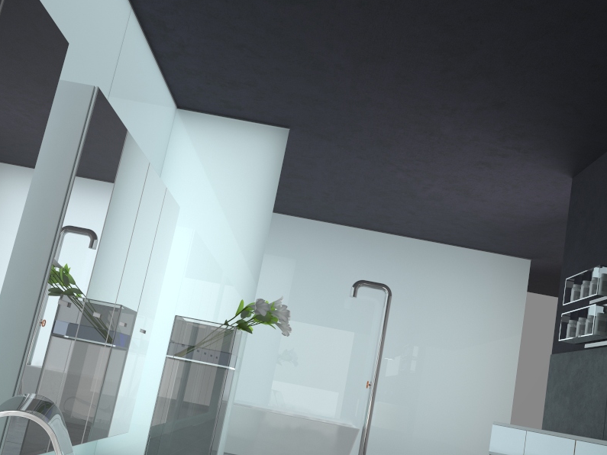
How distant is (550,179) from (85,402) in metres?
5.35

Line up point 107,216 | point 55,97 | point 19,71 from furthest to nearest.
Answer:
point 107,216 → point 55,97 → point 19,71

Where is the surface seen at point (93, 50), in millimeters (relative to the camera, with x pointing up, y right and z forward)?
(1275, -1511, 4952)

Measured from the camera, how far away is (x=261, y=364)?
10.6 meters

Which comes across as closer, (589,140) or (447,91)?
(447,91)

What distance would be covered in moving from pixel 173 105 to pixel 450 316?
228 inches

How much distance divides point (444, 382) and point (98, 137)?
25.7ft

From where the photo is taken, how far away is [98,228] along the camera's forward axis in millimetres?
4519

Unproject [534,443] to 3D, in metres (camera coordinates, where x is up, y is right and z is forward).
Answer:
(-1.55, 1.66, 4.79)

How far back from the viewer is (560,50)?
4992 mm

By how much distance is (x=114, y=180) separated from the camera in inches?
184

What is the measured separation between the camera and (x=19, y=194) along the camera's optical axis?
3.32m

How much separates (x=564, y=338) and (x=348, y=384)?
5.02 meters

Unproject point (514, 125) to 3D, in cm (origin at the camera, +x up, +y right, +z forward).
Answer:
(95, 197, 635)

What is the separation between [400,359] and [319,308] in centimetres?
153

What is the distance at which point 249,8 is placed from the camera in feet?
17.3

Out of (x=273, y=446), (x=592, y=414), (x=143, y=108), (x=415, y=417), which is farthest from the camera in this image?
(x=415, y=417)

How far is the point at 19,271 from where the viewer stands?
384 cm

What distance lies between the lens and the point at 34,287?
3817 millimetres

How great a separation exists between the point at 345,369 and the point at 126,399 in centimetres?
521

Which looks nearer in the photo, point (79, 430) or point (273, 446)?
point (79, 430)

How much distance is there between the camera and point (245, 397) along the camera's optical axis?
34.5ft

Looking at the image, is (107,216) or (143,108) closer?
(107,216)
